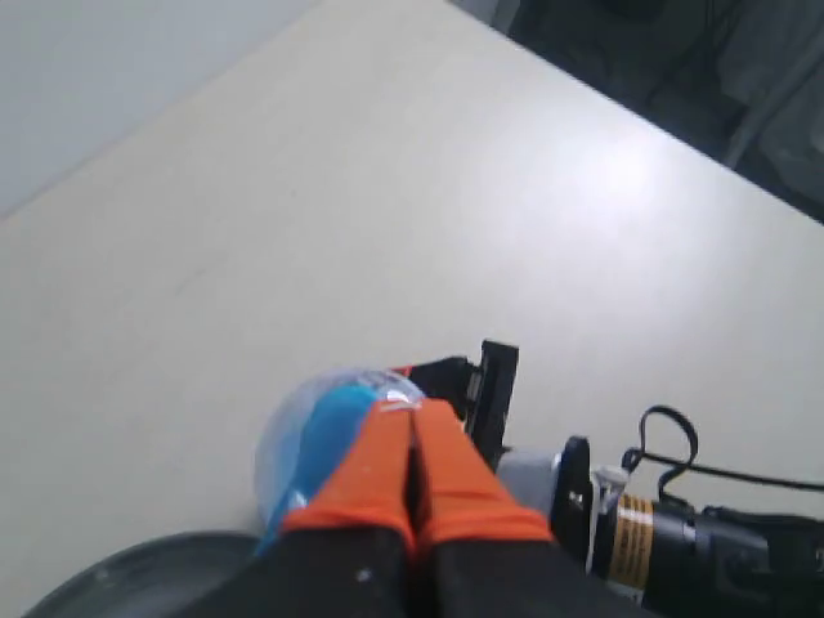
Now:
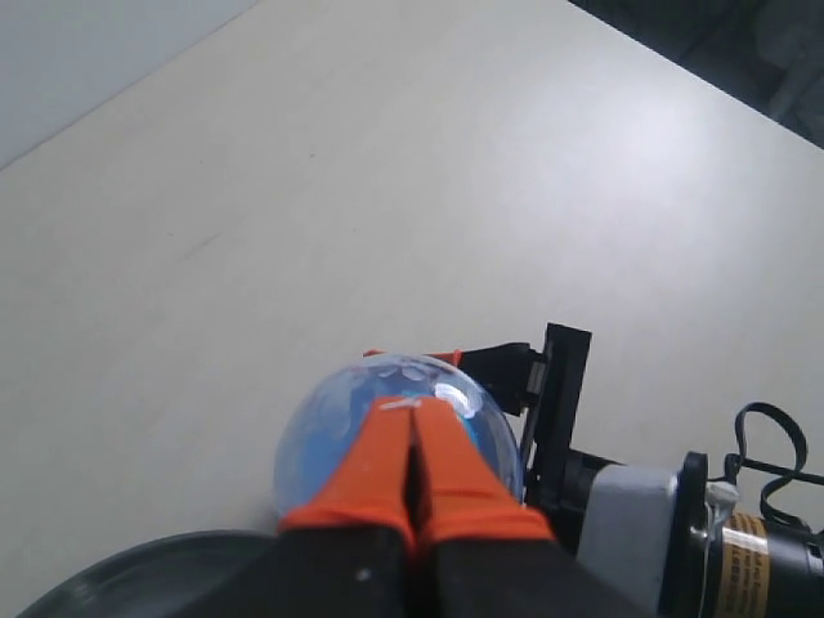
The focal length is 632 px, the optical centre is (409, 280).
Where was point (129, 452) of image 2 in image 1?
[128, 463]
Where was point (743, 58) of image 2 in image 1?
[708, 96]
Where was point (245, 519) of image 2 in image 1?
[231, 521]
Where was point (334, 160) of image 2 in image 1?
[313, 200]
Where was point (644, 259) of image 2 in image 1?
[592, 286]
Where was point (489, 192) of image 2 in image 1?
[453, 227]
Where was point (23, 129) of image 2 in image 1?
[34, 177]
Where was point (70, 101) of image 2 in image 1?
[76, 151]
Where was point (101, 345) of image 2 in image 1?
[103, 368]
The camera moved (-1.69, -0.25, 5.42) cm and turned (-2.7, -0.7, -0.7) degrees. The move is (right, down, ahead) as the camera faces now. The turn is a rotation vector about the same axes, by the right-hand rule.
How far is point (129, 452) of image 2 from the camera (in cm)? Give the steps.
In image 1: (128, 463)
Lens distortion: small
Corrected for the turn = (128, 463) rotated by (2.7, 0.7, 0.7) degrees = (139, 427)
Shift in y = 427 - 452 = -25 px
Pixels from centre = 427 - 280 = 147 px
Depth = (focal length * move down - pixels from centre * move ahead) / shift = (632 * (-0.25) - 147 * 5.42) / (-25) = (-158 - 796.74) / (-25) = -954.74 / (-25) = 38.2 cm
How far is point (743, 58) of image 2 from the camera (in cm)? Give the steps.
In image 1: (708, 96)
Lens distortion: small
Corrected for the turn = (708, 96) rotated by (2.7, 0.7, 0.7) degrees = (725, 66)
Shift in x = 725 - 743 = -18 px
Pixels from centre = 725 - 409 = 316 px
Depth = (focal length * move right - pixels from centre * move ahead) / shift = (632 * (-1.69) - 316 * 5.42) / (-18) = (-1068.08 - 1712.72) / (-18) = -2780.8 / (-18) = 154.5 cm
